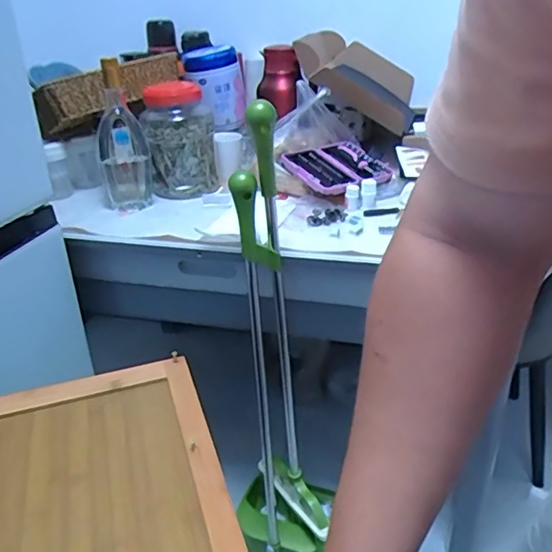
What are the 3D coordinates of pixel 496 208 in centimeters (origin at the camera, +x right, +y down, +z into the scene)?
(11.6, -3.5, 28.3)

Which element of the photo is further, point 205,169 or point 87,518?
point 205,169

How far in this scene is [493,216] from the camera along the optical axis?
28.5 centimetres

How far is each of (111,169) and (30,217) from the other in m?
0.26

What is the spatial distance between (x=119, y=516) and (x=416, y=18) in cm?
140.3

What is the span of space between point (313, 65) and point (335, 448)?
4.052ft

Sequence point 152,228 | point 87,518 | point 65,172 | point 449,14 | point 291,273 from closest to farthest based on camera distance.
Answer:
point 87,518 < point 291,273 < point 152,228 < point 65,172 < point 449,14

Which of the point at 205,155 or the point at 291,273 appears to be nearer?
the point at 291,273

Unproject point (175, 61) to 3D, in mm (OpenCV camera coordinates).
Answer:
(-230, -493, 1240)

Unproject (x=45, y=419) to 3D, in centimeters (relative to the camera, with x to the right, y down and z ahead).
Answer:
(-27.0, 16.9, 63.2)

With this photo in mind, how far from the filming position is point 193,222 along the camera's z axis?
3.249 feet

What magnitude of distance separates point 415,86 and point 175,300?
92.4 cm

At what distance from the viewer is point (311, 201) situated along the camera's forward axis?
1.03 m

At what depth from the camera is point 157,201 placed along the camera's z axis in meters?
1.10

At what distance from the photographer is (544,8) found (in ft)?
0.70

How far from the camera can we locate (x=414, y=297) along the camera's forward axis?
31.3 cm

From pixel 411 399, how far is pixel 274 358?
0.74 metres

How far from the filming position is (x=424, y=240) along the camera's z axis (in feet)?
1.02

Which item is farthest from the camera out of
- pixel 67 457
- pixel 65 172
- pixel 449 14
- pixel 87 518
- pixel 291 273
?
pixel 449 14

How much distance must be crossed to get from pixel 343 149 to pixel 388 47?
1.660 ft

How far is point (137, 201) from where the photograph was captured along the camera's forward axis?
43.45 inches

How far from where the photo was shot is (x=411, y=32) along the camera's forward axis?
1.45 m

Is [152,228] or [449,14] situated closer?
[152,228]
